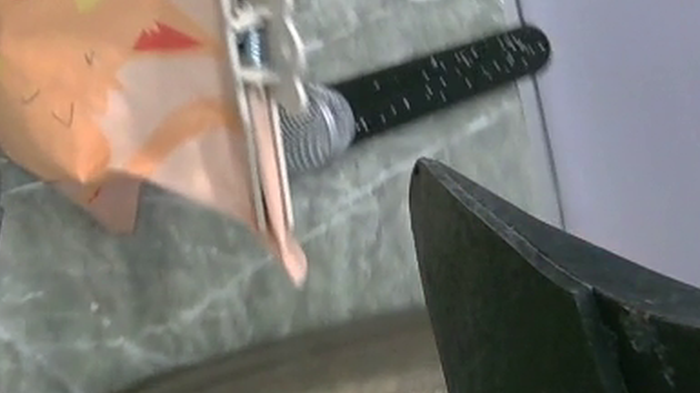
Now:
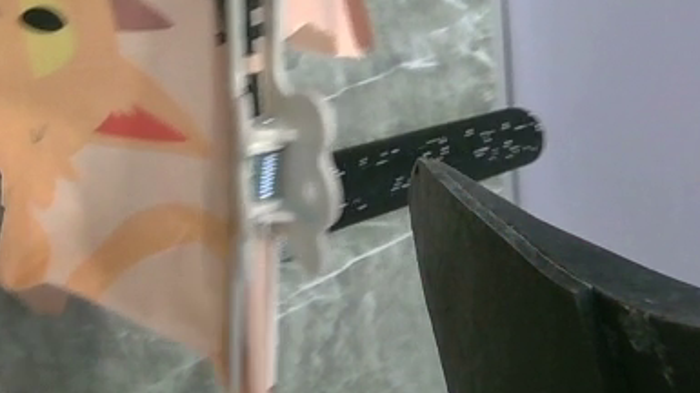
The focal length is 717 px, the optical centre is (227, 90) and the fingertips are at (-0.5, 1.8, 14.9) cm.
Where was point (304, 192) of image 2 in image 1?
[281, 52]
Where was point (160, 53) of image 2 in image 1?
out of view
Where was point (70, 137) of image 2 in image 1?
[113, 56]
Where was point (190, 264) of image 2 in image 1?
[217, 142]
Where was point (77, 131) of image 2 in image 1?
[118, 51]
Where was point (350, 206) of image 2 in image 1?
[374, 122]
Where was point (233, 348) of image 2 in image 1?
[257, 200]
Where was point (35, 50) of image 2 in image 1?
out of view
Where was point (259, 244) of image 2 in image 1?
[257, 104]
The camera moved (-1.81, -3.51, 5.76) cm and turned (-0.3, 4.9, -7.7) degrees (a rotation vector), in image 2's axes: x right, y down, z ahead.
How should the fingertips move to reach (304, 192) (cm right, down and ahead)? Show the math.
In image 1: (281, 52)
Lens distortion: small
Without the rotation = (281, 52) rotated by (0.3, -4.9, 7.7) degrees = (225, 52)
Shift in y = 52 − 192 = -140 px
Pixels from centre = 52 − 90 = -38 px
Depth = (focal length × move down − pixels from centre × move ahead) ÷ shift = (717 × (-3.51) − (-38) × 5.76) ÷ (-140) = (-2516.67 − (-218.88)) ÷ (-140) = -2297.79 ÷ (-140) = 16.4 cm
Right of the camera = (x − centre x) × depth ÷ focal length = (304 − 227) × 16.4 ÷ 717 = 1.8 cm
Down from the camera = (y − centre y) × depth ÷ focal length = (192 − 90) × 16.4 ÷ 717 = 2.3 cm
From the fingertips = (right, down, depth) − fingertips = (1.8, 2.3, 16.4) − (-0.5, 1.8, 14.9) = (2.3, 0.5, 1.5) cm
Between the fingers? maybe
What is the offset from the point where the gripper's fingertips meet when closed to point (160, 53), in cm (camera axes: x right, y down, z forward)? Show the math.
In image 1: out of view, so can't triangulate
Estimated depth ≈ 19.6 cm
Right of the camera = (x − centre x) × depth ÷ focal length = (160 − 227) × 19.6 ÷ 717 = -1.8 cm
Down from the camera = (y − centre y) × depth ÷ focal length = (53 − 90) × 19.6 ÷ 717 = -1.0 cm
From the fingertips = (right, down, depth) − fingertips = (-1.8, -1.0, 19.6) − (-0.5, 1.8, 14.9) = (-1.3, -2.8, 4.7) cm
Between the fingers? no
